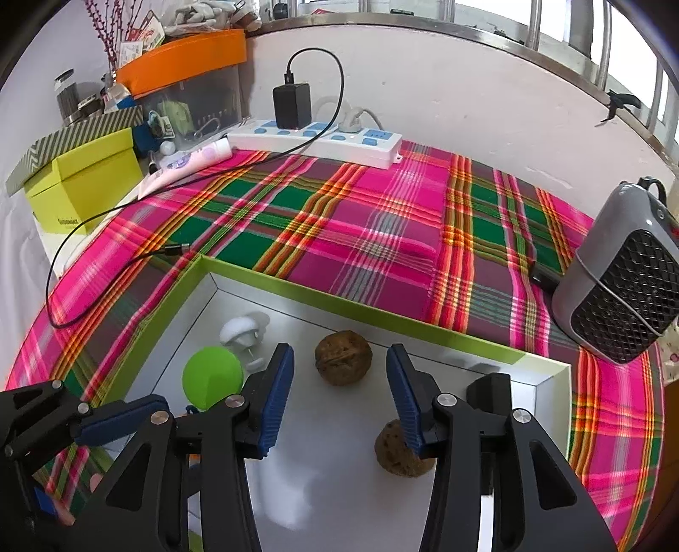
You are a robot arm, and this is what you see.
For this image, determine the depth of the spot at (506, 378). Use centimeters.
10.9

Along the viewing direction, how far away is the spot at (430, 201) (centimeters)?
24.6

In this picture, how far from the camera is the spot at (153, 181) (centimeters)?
26.6

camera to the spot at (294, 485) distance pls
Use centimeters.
10.2

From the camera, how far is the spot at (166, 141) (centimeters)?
35.8

